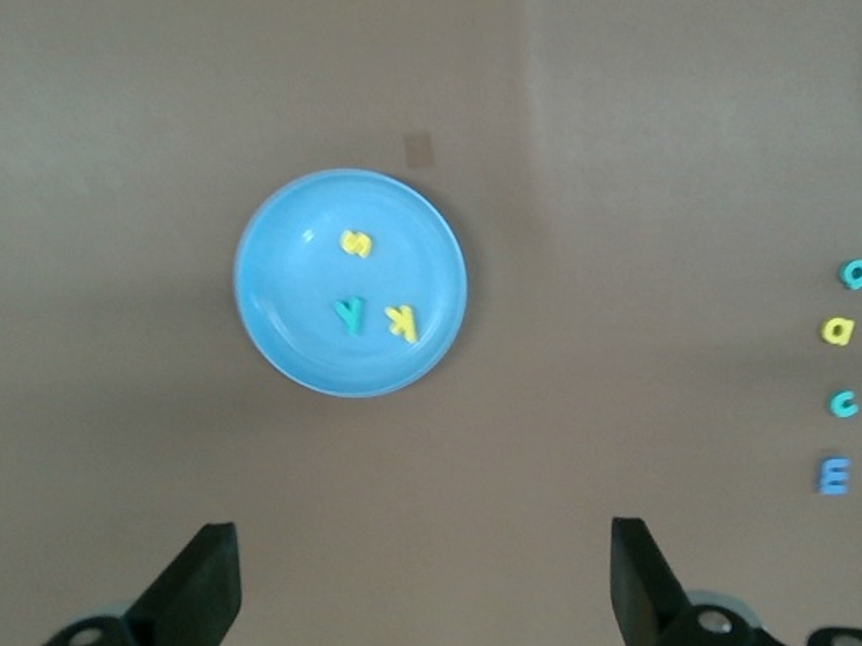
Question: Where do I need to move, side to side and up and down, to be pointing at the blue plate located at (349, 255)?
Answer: For the TCP to aim directly at the blue plate located at (349, 255), the required in-plane correction is 3.7 in left and 2.4 in up.

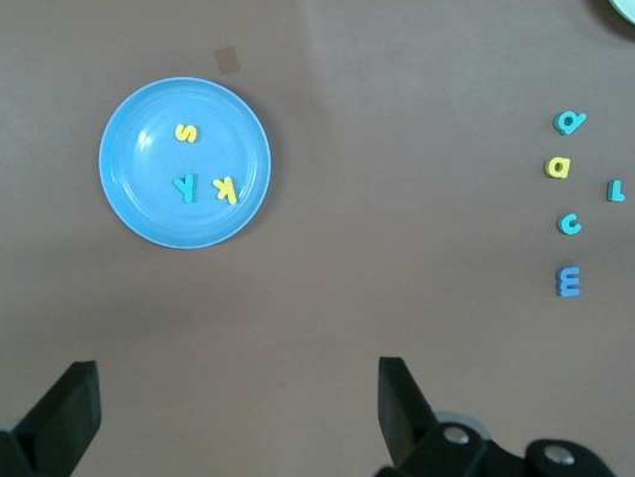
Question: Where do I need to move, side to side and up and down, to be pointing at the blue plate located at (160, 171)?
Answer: For the TCP to aim directly at the blue plate located at (160, 171), the required in-plane correction is 4.8 in left and 1.9 in up.

